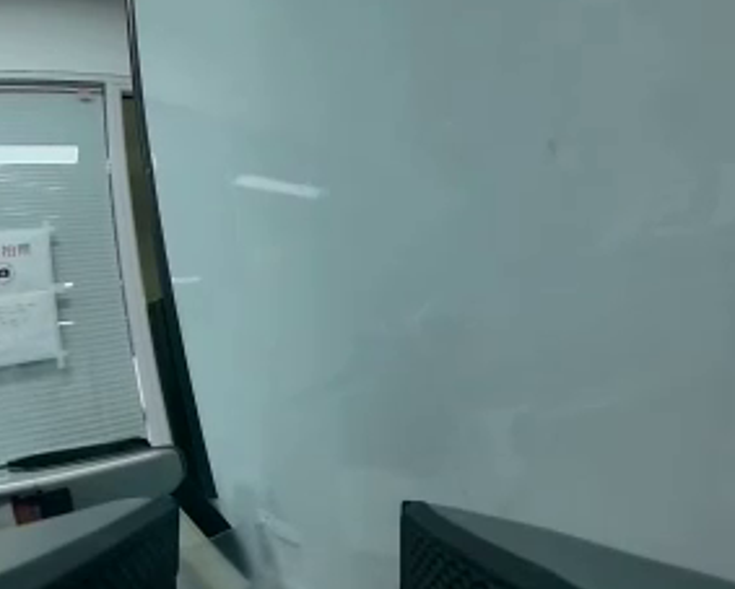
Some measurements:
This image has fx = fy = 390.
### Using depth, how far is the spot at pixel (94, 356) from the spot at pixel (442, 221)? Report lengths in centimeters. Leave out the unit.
126.9

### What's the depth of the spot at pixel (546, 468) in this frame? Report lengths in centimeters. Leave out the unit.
11.5

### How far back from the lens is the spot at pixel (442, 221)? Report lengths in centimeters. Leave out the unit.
13.5

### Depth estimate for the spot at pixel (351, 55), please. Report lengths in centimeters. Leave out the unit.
15.4

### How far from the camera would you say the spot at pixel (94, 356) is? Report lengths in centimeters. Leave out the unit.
103.0

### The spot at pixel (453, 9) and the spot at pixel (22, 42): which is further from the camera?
spot at pixel (22, 42)

